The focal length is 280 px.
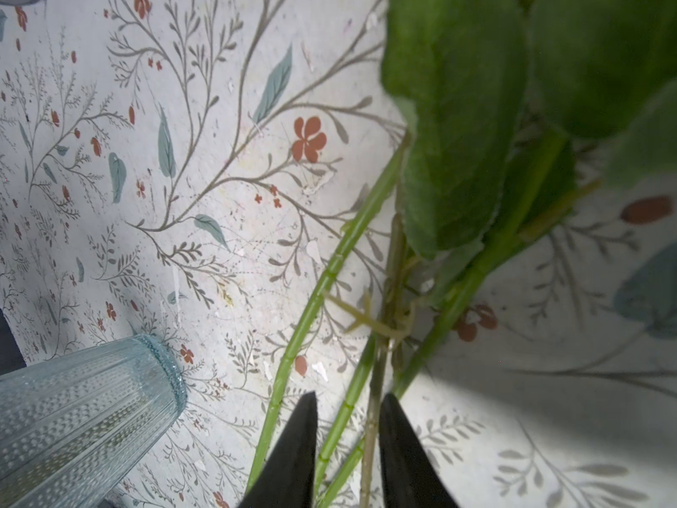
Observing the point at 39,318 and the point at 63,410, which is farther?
the point at 39,318

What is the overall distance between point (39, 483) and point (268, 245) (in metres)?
0.153

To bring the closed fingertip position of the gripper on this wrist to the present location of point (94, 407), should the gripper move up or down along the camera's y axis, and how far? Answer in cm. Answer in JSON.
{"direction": "down", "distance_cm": 3.2}

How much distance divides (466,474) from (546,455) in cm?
3.0

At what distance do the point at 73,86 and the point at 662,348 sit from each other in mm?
293

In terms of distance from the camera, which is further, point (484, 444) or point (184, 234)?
point (184, 234)

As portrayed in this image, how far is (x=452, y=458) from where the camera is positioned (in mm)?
105

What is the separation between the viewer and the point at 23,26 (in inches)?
7.66

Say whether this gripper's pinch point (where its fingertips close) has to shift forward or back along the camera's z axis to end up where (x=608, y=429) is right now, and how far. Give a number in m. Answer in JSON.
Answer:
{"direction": "back", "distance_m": 0.020}

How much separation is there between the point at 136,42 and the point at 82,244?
0.577 ft

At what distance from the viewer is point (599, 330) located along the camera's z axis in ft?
0.233

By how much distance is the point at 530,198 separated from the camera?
0.069 m

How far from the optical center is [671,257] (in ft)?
0.199

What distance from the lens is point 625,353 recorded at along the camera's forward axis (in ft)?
0.228

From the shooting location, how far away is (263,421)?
0.167 metres

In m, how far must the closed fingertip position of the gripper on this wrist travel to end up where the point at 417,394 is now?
0.029

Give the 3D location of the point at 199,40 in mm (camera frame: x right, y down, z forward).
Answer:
(-57, -82, 117)

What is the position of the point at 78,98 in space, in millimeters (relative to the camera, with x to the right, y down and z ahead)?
(-162, -91, 182)

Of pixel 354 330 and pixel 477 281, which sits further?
pixel 354 330

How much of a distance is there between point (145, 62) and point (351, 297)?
144mm

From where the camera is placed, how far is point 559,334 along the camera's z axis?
0.250 ft

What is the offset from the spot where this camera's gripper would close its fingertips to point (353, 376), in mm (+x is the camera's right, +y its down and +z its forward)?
(4, 0, 25)

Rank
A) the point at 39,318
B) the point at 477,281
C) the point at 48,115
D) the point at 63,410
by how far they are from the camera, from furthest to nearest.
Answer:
1. the point at 39,318
2. the point at 48,115
3. the point at 63,410
4. the point at 477,281

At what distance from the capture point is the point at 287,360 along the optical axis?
0.435 feet

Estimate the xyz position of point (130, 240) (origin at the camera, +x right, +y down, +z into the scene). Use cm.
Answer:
(-13.7, -0.9, 19.4)

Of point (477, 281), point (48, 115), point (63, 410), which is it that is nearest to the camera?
point (477, 281)
